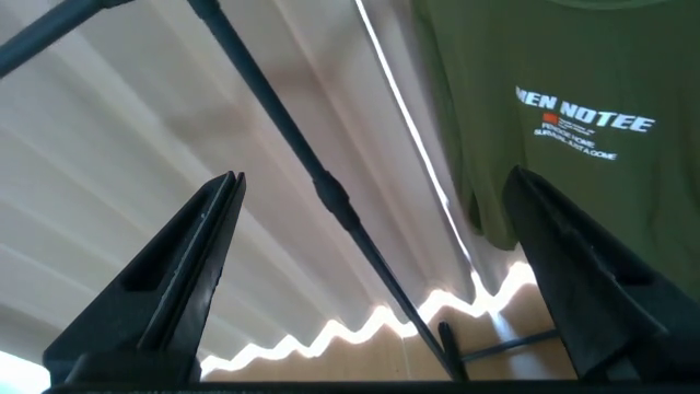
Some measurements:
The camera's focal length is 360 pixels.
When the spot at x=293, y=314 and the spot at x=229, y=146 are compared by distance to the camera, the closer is the spot at x=229, y=146.
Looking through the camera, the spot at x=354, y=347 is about 1.204 m away.
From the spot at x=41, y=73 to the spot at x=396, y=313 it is 1.034 m.
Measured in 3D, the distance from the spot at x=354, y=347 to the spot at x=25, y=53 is 1.131 m.
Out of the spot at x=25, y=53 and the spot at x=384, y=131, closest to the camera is the spot at x=25, y=53.
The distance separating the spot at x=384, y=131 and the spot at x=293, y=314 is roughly 0.728 m.
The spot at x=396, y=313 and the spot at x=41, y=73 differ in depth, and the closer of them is the spot at x=41, y=73.
